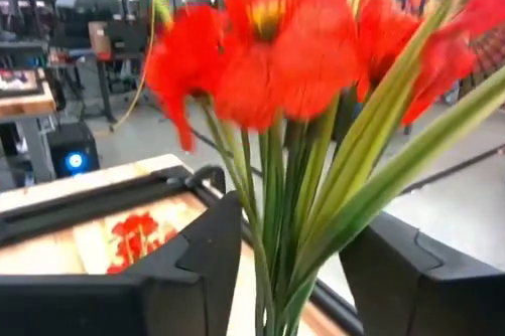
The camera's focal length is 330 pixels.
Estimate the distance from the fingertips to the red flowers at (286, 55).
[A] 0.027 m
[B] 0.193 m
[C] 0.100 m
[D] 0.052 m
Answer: [D]
